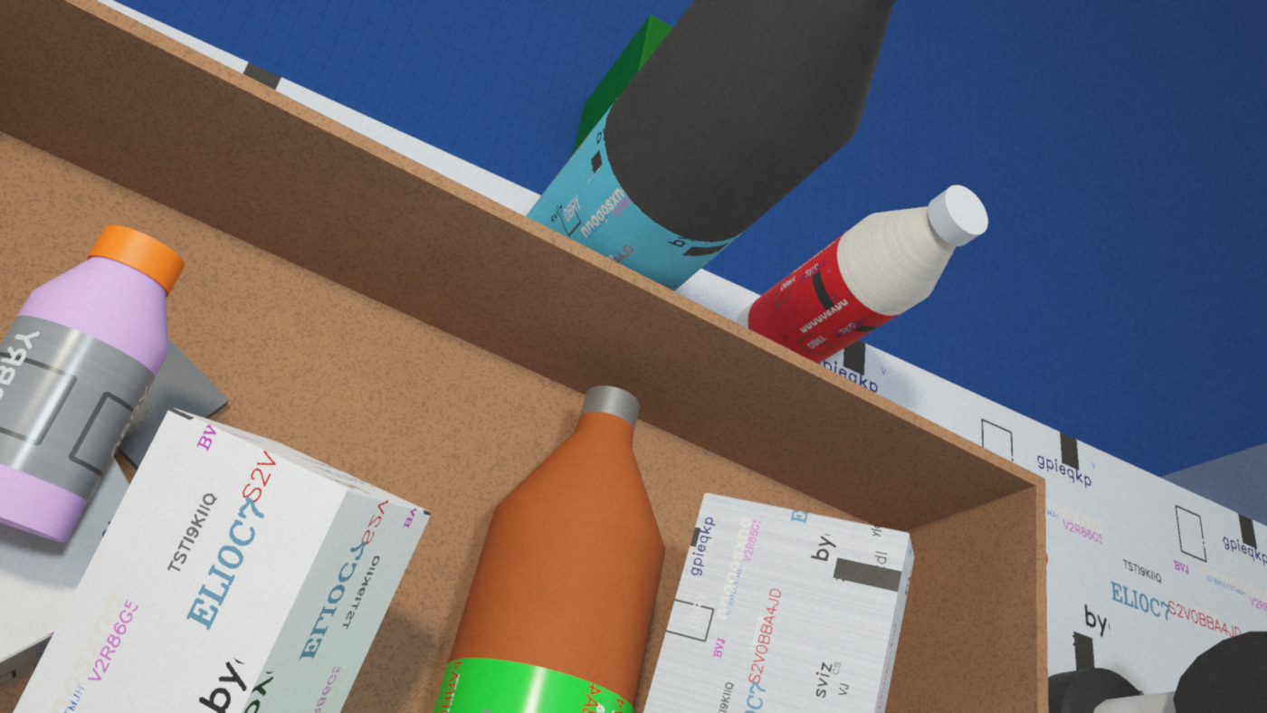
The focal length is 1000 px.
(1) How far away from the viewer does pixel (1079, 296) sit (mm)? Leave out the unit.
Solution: 2507
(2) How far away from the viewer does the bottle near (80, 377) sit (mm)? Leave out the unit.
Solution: 335
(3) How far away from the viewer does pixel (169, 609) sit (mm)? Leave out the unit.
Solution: 325
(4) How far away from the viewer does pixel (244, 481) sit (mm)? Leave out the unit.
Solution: 331
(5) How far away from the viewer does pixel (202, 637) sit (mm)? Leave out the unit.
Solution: 320
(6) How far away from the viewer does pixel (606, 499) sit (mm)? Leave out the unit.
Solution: 466
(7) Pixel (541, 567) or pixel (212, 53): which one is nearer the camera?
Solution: pixel (541, 567)
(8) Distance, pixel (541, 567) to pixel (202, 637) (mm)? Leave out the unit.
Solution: 158
